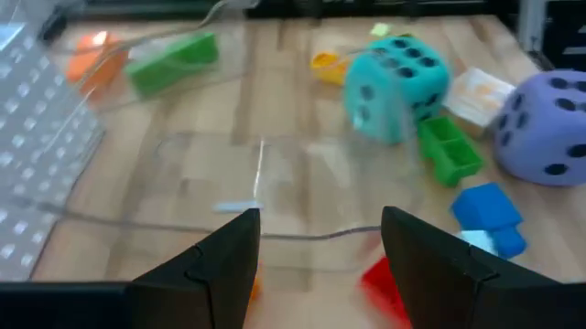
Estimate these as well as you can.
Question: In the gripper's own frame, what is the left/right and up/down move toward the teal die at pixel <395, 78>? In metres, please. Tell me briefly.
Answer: Adjust 0.081 meters to the right and 0.040 meters up.

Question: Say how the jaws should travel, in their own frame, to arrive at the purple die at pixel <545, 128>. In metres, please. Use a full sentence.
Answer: 0.199 meters to the right, 0.002 meters up and 0.147 meters forward to get there.

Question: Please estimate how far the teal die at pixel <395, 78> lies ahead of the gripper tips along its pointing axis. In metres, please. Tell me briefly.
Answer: Looks like 0.188 meters.

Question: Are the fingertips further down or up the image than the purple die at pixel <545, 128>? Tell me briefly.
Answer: In the image, the fingertips appear further down.

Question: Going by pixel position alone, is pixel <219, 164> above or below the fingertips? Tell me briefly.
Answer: In the picture, pixel <219, 164> is above the fingertips.

